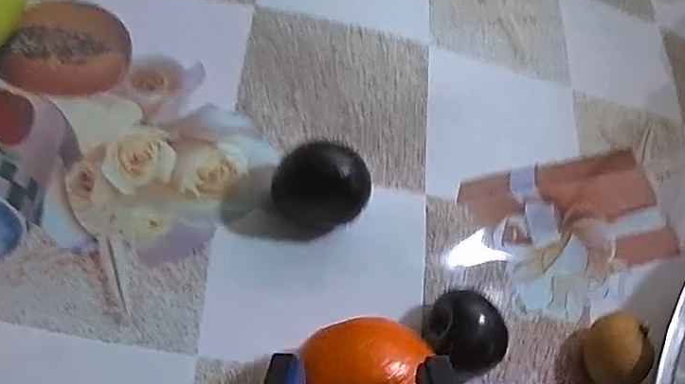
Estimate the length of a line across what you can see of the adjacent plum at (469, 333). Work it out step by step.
Physical span ≈ 2.7 cm
Opposite edges: (436, 300), (499, 363)
Span in the image = √((499 − 436)² + (363 − 300)²) = 89 px
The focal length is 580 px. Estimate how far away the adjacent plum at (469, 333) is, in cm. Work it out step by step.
Depth = focal length × physical span ÷ span in the image = 580 × 2.7 ÷ 89 = 17.6 cm
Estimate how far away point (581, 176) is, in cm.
21.7
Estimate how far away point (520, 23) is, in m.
0.236
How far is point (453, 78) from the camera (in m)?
0.214
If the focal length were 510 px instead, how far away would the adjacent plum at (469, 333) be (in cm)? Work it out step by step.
Depth = focal length × physical span ÷ span in the image = 510 × 2.7 ÷ 89 = 15.5 cm
